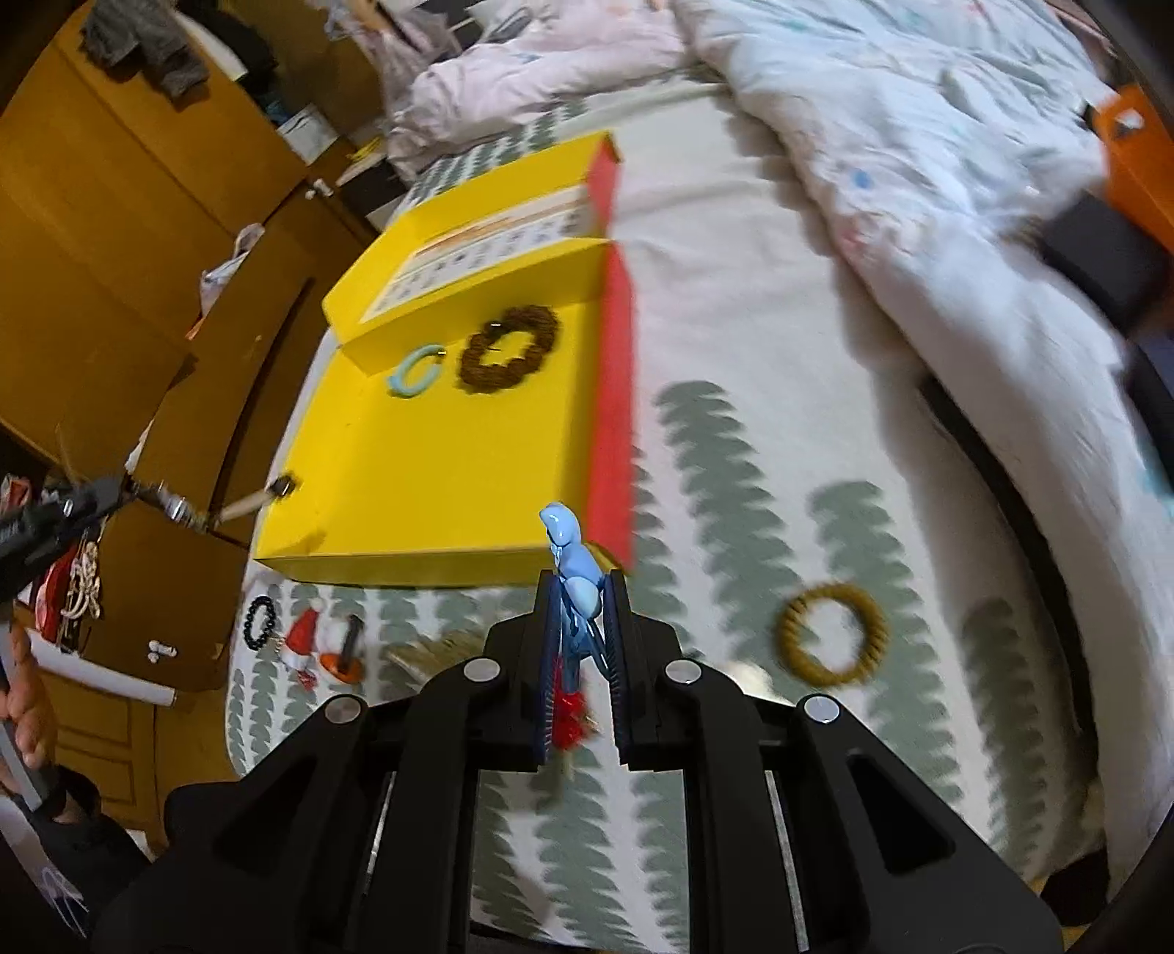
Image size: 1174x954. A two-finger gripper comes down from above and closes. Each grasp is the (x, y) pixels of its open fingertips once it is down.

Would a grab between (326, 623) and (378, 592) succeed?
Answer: No

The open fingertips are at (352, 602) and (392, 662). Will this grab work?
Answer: No

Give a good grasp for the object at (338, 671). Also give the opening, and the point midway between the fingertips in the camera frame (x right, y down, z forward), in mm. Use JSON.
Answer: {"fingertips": [[343, 693], [358, 604]], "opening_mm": 77, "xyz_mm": [-184, 142, 312]}

